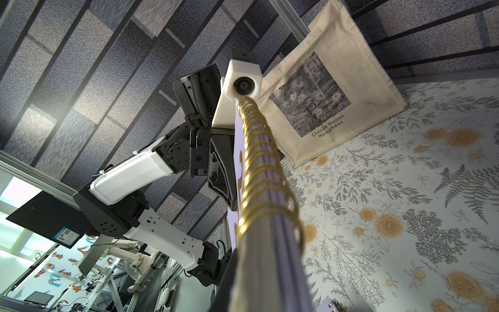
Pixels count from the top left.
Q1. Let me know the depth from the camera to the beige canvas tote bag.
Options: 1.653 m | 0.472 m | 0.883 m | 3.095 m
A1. 0.472 m

